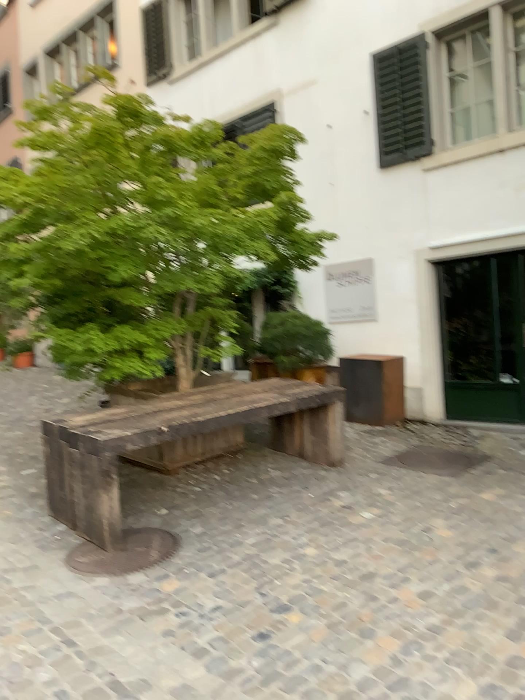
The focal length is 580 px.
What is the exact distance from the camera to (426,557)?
3459 mm

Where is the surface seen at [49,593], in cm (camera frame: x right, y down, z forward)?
(-118, 135, 322)

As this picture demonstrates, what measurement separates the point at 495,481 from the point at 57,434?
136 inches

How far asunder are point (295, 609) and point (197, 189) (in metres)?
3.11

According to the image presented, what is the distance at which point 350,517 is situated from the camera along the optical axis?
4.14 metres

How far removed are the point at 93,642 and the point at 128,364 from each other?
7.97ft

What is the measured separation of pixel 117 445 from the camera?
3.87 m

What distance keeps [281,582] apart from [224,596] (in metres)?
0.33

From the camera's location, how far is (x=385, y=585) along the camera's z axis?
3152 millimetres

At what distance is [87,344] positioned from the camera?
452 centimetres

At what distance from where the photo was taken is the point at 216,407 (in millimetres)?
4625

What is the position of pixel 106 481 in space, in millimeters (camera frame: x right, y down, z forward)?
(-1023, 869, 3807)

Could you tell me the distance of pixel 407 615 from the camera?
2852 millimetres

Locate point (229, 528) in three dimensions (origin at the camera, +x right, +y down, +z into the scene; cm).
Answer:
(-23, 124, 402)

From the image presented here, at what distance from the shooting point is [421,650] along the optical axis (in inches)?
101

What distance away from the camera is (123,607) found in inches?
120

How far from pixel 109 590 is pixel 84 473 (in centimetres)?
93
